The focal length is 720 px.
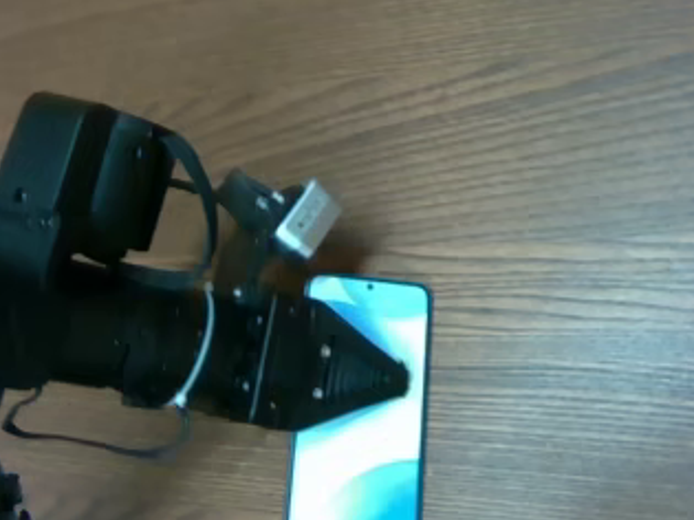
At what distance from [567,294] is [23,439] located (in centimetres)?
39.3

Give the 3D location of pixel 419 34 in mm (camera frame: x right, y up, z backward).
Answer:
(50, 153, -477)

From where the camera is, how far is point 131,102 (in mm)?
558

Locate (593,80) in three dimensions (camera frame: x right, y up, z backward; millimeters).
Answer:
(151, 110, -426)

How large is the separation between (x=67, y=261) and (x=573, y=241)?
27.1 cm

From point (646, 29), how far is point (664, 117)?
0.192ft

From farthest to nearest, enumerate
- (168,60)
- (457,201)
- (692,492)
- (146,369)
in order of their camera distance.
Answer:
(168,60), (457,201), (692,492), (146,369)

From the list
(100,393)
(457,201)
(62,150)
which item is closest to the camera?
(62,150)

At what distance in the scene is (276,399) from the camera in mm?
354

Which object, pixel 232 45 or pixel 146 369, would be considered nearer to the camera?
pixel 146 369

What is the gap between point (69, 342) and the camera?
0.31 meters

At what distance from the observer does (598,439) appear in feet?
1.27

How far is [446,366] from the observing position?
16.71 inches

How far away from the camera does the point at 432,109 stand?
462 millimetres

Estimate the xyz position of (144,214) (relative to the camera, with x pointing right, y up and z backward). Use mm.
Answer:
(-93, 21, -333)

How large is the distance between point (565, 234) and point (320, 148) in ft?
0.57

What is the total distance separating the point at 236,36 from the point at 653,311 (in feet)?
1.15

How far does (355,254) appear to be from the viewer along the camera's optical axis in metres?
0.46

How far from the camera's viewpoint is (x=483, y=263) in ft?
1.41

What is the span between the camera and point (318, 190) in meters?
0.38

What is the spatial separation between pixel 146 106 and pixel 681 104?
379 millimetres

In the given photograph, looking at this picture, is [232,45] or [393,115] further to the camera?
[232,45]

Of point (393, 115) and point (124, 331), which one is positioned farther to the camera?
point (393, 115)
